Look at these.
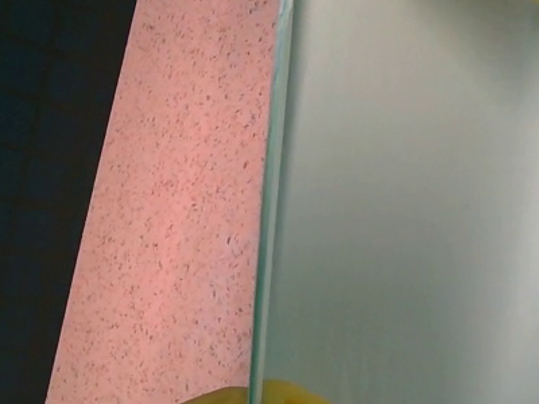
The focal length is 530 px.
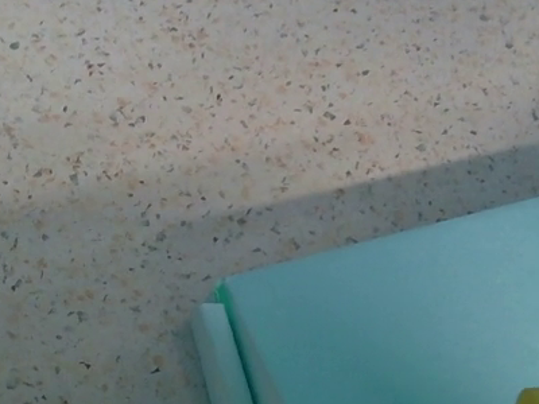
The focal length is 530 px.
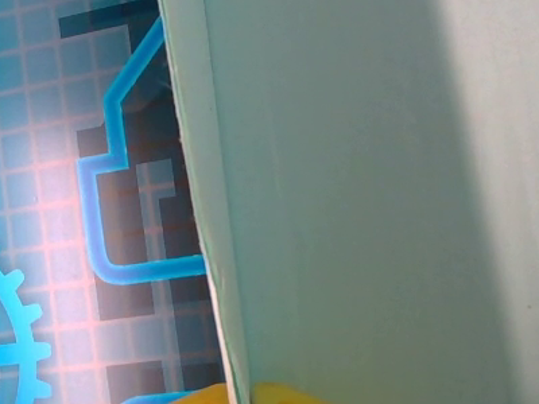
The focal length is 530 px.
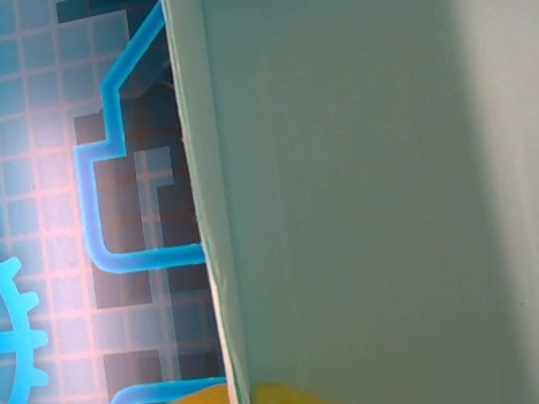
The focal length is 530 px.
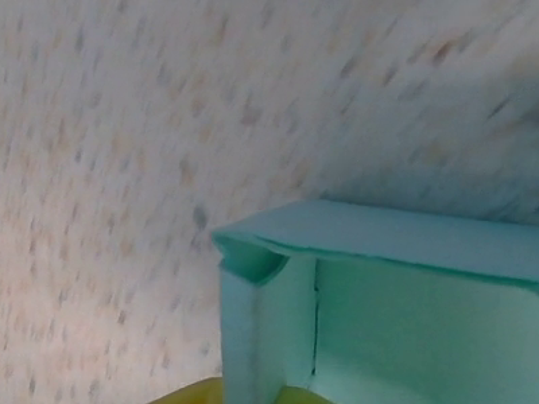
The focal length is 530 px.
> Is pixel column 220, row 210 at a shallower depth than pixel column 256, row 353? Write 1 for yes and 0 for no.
0
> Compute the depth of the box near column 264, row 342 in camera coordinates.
8.0 centimetres
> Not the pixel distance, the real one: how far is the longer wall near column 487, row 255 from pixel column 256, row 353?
3.7 centimetres
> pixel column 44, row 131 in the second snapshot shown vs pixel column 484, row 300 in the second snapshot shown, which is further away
pixel column 44, row 131 in the second snapshot shown
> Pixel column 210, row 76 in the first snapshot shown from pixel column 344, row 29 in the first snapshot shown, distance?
16.0 centimetres
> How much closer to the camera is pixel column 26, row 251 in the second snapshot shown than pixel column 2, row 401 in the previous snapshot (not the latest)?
30.2 centimetres
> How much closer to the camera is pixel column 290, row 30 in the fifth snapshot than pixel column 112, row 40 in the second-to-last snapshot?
36.6 centimetres
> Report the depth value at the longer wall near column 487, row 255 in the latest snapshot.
7.9 centimetres
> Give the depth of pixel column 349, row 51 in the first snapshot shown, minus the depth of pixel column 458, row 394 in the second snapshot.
4.0 centimetres
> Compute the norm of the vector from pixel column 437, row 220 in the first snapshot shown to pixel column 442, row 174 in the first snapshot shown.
1.4 centimetres
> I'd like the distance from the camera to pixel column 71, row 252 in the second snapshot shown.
16.9 centimetres
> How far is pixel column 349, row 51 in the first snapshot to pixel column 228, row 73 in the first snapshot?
14.5 centimetres
